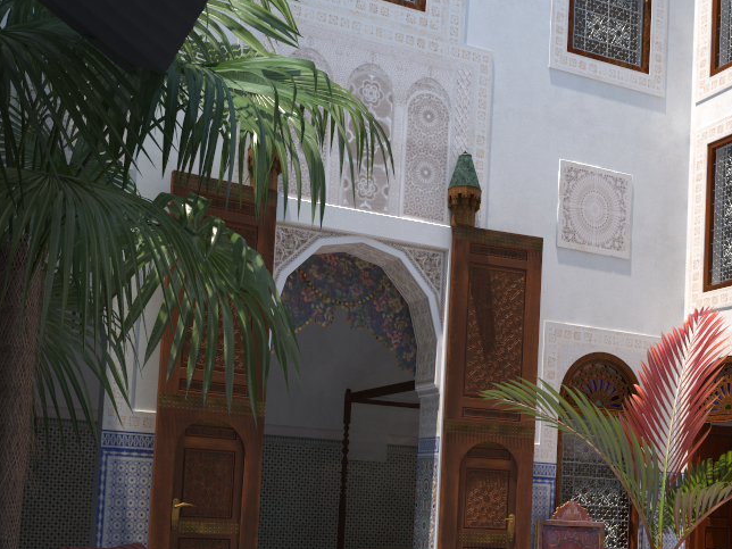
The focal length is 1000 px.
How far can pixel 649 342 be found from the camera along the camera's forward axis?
6407mm

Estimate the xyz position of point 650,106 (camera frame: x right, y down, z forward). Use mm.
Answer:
(1853, -1073, 6738)

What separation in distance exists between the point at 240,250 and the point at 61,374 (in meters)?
1.61

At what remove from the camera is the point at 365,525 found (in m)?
8.32

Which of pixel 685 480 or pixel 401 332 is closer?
pixel 685 480

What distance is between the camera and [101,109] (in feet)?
9.68

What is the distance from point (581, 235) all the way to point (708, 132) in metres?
1.15

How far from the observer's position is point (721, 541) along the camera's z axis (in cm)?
617

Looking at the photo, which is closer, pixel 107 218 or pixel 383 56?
pixel 107 218

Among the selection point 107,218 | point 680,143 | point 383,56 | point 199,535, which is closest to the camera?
point 107,218

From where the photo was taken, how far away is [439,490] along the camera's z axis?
221 inches

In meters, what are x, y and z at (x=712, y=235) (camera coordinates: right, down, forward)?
(2.22, -0.24, 6.51)

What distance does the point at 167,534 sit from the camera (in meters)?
4.84

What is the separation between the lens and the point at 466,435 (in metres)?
5.65

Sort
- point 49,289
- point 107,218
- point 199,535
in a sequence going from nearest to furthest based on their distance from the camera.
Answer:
point 49,289, point 107,218, point 199,535

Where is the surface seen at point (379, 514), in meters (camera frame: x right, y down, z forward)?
(0.11, 2.05, 8.39)

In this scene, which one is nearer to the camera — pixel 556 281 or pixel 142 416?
pixel 142 416

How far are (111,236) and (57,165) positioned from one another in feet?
6.05

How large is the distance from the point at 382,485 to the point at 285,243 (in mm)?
3574

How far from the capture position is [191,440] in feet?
16.4

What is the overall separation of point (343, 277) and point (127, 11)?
10.4 feet

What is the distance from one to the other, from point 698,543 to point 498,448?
157cm

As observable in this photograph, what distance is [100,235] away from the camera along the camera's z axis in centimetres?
285
